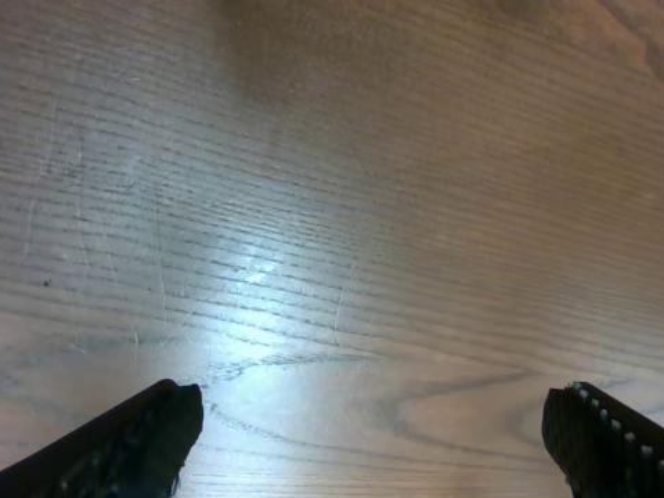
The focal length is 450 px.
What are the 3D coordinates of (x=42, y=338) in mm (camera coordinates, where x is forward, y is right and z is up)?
(215, -130, -40)

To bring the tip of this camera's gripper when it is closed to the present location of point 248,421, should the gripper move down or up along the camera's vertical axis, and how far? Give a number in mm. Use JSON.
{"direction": "down", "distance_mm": 64}

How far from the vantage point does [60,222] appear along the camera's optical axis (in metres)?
0.192

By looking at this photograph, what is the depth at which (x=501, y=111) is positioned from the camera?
0.643 ft

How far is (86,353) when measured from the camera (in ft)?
0.729

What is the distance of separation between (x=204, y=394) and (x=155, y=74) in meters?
0.160

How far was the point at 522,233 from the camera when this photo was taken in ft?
0.749

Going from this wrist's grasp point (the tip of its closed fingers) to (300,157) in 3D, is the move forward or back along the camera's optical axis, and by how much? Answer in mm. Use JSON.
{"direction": "forward", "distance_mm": 98}

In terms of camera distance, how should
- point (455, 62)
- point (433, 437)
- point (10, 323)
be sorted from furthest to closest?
1. point (433, 437)
2. point (10, 323)
3. point (455, 62)

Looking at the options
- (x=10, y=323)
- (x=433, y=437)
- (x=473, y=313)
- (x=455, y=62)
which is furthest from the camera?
(x=433, y=437)

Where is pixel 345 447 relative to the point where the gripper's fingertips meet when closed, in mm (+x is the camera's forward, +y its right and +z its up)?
(188, 0, -91)

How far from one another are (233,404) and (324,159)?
14.5cm

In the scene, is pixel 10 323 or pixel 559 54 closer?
pixel 559 54

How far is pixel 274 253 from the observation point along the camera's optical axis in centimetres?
21.2

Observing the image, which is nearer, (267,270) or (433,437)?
(267,270)

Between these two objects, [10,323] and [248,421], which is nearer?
[10,323]

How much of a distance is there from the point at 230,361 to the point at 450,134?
15.7 cm

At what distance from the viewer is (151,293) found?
213mm

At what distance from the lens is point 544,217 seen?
0.226 metres

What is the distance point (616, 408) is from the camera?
7.5 cm

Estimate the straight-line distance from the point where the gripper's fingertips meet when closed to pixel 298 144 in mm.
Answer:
125

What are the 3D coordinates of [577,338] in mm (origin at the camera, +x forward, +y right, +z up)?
(272, 157, -57)

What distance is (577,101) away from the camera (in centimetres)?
19.9

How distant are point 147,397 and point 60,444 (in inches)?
0.71

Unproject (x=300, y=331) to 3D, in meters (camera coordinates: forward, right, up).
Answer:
(0.236, -0.015, -0.043)

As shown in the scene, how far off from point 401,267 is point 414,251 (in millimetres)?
11

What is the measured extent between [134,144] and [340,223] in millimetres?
90
